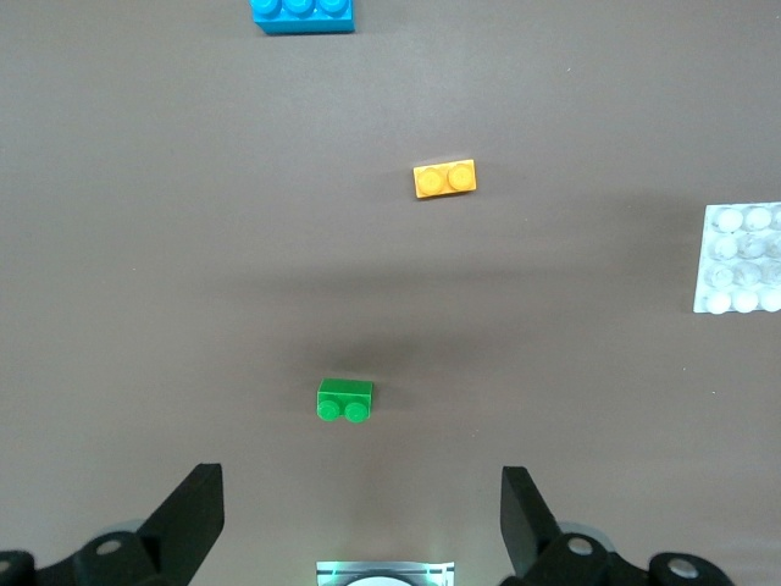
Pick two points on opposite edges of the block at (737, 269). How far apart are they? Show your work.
Actual size ≈ 12.5 cm
Endpoints: (737, 204), (737, 310)
Apparent size = 310 - 204 = 106 px
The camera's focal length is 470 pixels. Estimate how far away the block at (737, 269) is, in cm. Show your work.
Depth = focal length * actual size / apparent size = 470 * 12.5 / 106 = 55.4 cm
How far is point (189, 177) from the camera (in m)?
0.521
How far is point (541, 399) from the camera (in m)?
0.596
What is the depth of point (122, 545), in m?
0.106
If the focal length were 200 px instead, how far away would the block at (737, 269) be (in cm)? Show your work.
Depth = focal length * actual size / apparent size = 200 * 12.5 / 106 = 23.6 cm
